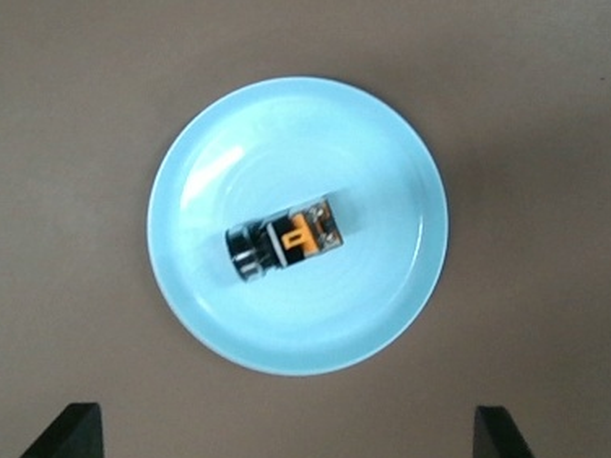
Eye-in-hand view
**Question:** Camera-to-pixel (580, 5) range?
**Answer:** 392 mm

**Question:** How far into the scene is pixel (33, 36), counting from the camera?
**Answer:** 389 mm

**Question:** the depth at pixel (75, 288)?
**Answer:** 413 mm

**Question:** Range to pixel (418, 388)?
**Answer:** 428 mm

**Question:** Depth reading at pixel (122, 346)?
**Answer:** 420 mm

